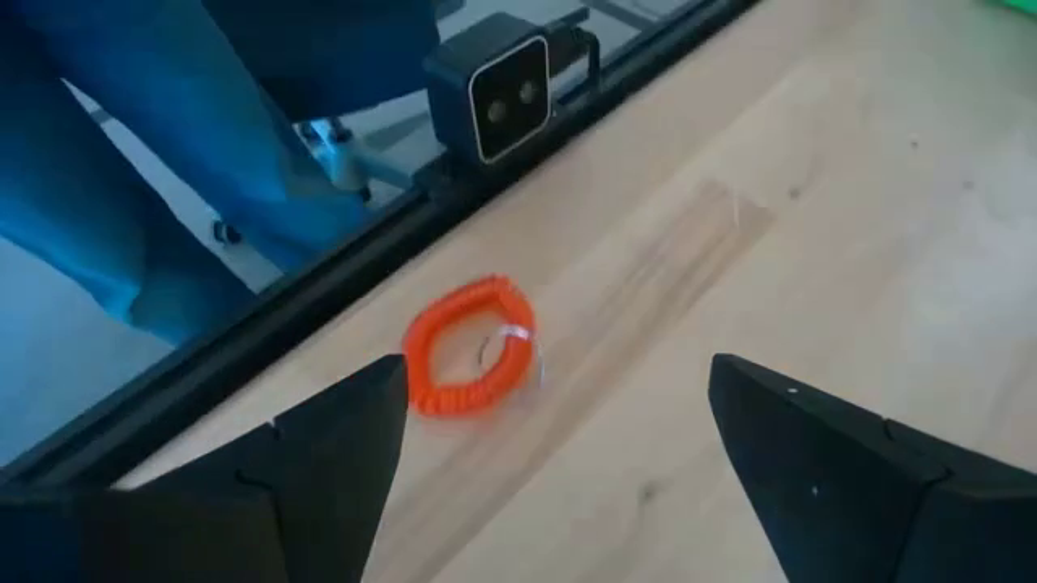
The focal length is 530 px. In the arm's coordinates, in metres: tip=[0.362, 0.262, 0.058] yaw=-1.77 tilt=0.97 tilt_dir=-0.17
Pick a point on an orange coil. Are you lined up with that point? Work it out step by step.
Orange coil: at (491, 293)
Where the gripper would land if lowered straight down: (558, 472)
Offset right in the picture ≈ -0.022 m
Offset up in the picture ≈ 0.063 m
Picture right, in the arm's axes = (cos(yaw), sin(yaw)) = (cos(-1.77), sin(-1.77)) = (-0.198, -0.980)
Picture up, in the arm's axes = (-sin(yaw), cos(yaw)) = (0.980, -0.198)
Move = offset right · picture right + offset up · picture up = -0.022 · (-0.198, -0.980) + 0.063 · (0.980, -0.198) = (0.066, 0.009) m
Target = tip + move = (0.362, 0.262) + (0.066, 0.009) = (0.428, 0.271) m
Length of the move = √(0.066² + 0.009²) = 0.067 m
Lined up (within 0.02 m)? 0.067 ≥ 0.02, so no
